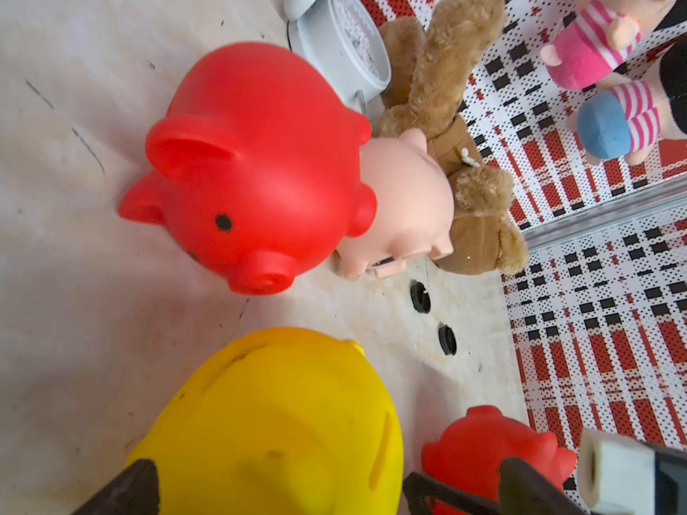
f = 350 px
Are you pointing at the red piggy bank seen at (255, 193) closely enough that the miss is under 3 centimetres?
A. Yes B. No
B
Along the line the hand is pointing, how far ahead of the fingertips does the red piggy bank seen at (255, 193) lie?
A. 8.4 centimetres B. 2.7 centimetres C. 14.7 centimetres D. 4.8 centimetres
A
